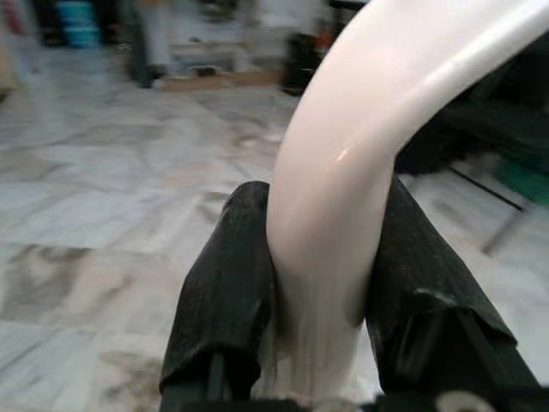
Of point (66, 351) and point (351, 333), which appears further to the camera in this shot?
point (66, 351)

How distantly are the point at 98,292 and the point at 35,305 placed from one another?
163mm

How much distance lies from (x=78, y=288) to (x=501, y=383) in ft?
3.850

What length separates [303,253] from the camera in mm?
60

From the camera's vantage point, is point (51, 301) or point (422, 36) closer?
point (422, 36)

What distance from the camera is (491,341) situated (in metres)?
0.080

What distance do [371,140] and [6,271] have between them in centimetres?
135.0

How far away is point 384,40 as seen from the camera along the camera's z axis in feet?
0.251

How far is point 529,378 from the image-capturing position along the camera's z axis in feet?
0.243

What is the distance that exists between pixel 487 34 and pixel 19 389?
110.9cm

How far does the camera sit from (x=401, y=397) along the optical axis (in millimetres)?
87

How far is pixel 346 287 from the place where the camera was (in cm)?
6.5

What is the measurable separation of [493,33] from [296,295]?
64 mm

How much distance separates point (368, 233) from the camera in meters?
0.061

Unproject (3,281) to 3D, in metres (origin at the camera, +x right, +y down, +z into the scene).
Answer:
(-0.827, 0.246, 1.054)

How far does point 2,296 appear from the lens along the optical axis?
1.006 m

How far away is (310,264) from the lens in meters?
0.061

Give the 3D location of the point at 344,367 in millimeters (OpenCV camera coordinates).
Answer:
(18, 43, 90)

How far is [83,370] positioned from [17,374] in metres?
0.156

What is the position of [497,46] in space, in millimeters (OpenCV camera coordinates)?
(45, -31, 69)

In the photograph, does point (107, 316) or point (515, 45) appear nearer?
point (515, 45)
